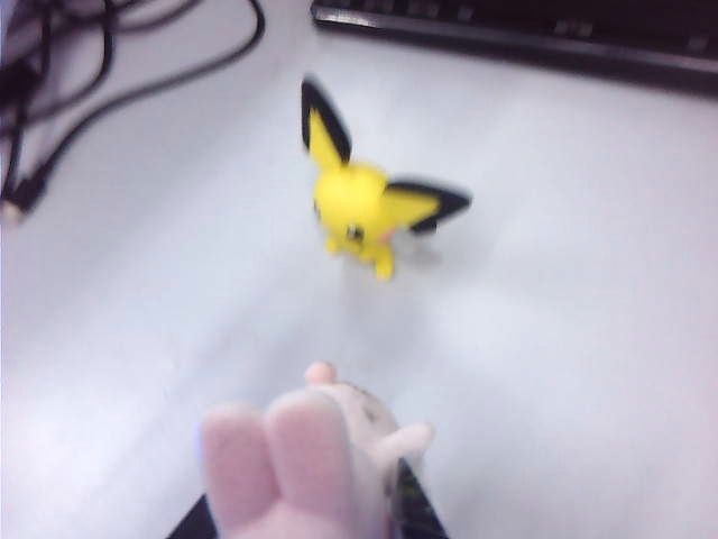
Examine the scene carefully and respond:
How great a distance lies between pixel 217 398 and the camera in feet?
0.63

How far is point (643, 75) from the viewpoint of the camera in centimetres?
22.6

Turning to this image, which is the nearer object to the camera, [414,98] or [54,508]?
[54,508]

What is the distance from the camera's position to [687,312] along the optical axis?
0.18 m

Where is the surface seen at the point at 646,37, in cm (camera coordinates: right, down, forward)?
(12.0, -9.8, 21.7)

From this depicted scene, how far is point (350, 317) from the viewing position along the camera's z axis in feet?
0.66

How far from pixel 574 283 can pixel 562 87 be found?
102mm

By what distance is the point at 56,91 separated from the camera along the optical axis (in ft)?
0.93

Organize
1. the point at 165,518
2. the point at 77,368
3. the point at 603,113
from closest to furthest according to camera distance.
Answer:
the point at 165,518 → the point at 77,368 → the point at 603,113

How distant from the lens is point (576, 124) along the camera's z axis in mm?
230

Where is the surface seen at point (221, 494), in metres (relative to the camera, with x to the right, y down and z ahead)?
(-0.021, 0.033, 0.075)

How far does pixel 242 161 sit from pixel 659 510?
214 mm

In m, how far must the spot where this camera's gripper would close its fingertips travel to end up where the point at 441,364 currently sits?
0.10

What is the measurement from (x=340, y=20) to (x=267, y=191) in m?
0.10

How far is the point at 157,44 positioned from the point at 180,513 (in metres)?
0.25

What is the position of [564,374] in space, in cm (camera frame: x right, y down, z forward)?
(7.0, 3.7, 18.0)

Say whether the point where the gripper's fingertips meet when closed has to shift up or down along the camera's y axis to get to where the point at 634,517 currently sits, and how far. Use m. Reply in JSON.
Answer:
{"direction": "down", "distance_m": 0.040}

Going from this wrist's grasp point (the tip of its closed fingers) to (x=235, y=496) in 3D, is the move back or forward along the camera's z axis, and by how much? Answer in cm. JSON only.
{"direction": "back", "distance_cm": 2.1}

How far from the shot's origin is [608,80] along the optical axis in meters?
0.24

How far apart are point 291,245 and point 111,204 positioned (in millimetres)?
93

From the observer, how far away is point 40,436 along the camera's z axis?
19.3cm

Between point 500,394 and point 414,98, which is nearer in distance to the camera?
point 500,394

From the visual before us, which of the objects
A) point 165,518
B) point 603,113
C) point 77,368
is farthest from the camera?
point 603,113

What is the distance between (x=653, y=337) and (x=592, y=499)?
2.39 inches

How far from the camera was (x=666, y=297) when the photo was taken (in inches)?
7.41

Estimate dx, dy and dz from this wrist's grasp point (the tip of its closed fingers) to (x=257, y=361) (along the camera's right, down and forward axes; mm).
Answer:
(-33, -1, 101)
